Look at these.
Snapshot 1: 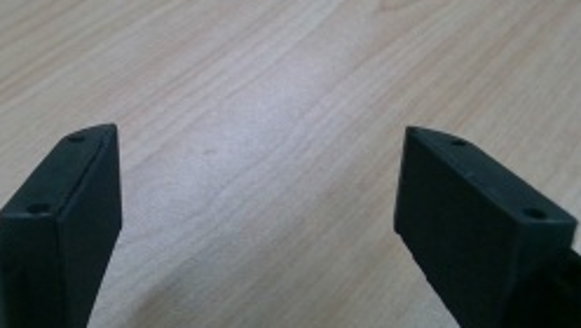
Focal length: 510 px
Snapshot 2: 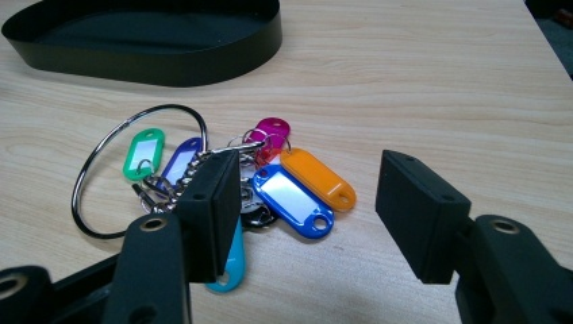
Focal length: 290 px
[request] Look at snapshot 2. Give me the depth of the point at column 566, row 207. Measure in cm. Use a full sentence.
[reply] Seen from the camera, the point at column 566, row 207 lies at a depth of 14.4 centimeters.
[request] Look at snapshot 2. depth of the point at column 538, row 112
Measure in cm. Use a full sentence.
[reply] The camera is separated from the point at column 538, row 112 by 19.2 centimeters.
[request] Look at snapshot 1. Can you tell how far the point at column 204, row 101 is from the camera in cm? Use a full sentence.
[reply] The point at column 204, row 101 appears at a camera distance of 14.9 centimeters.
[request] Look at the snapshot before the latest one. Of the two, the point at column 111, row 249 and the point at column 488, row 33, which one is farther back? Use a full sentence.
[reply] From the camera's viewpoint, the farther of the point at column 111, row 249 and the point at column 488, row 33 is the point at column 488, row 33.
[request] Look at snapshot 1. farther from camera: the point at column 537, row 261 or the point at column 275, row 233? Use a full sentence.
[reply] Between the point at column 537, row 261 and the point at column 275, row 233, the object deeper in the scene is the point at column 275, row 233.
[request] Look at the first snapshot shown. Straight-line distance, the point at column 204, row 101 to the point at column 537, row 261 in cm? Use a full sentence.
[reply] As the crow flies, the point at column 204, row 101 to the point at column 537, row 261 is 10.0 centimeters.
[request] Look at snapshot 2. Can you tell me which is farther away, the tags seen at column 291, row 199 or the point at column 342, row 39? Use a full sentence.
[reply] Comparing the tags seen at column 291, row 199 with the point at column 342, row 39, the object at greater depth is the point at column 342, row 39.
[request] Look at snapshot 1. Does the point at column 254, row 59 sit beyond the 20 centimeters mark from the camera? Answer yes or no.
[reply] no
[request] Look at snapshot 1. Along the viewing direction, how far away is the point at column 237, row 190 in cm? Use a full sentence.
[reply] The camera sees the point at column 237, row 190 at a depth of 13.6 centimeters.
